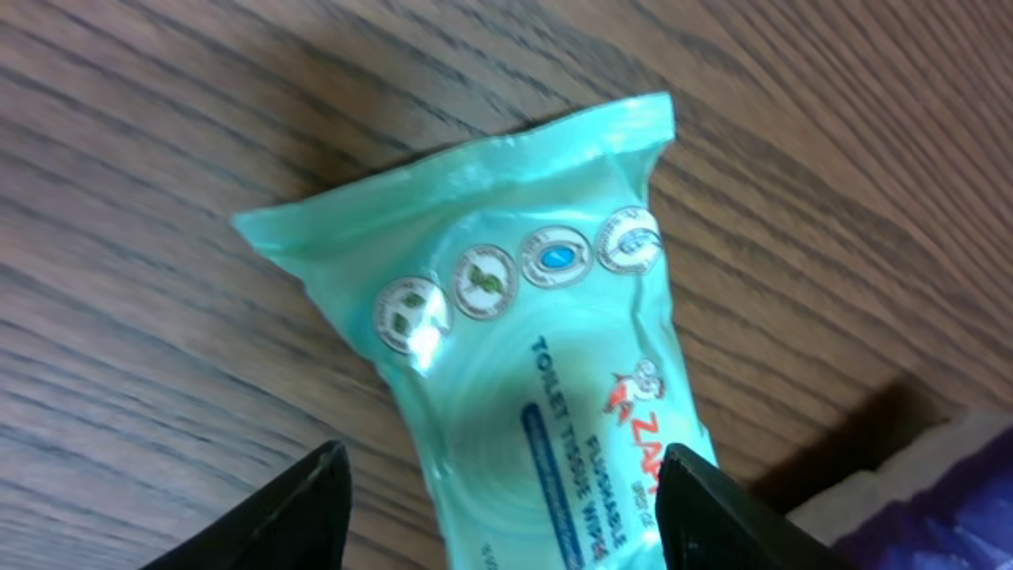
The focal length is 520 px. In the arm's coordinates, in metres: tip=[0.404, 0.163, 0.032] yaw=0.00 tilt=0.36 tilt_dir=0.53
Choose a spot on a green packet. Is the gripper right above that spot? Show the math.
Green packet: pixel (477, 260)
Where the gripper would land: (480, 432)
Error right in the picture ≈ 0.002 m
Error up in the picture ≈ 0.035 m
Picture right, in the arm's axes = (cos(yaw), sin(yaw)) = (cos(0.00), sin(0.00)) = (1.000, 0.000)
Picture up, in the arm's axes = (-sin(yaw), cos(yaw)) = (0.000, 1.000)
Move = error right × picture right + error up × picture up = 0.002 × (1.000, 0.000) + 0.035 × (0.000, 1.000) = (0.002, 0.035) m
New position = tip + move = (0.404, 0.163) + (0.002, 0.035) = (0.406, 0.198) m
Distance to move = √(0.002² + 0.035²) = 0.035 m
Lined up (within 0.02 m)? 0.035 ≥ 0.02, so no
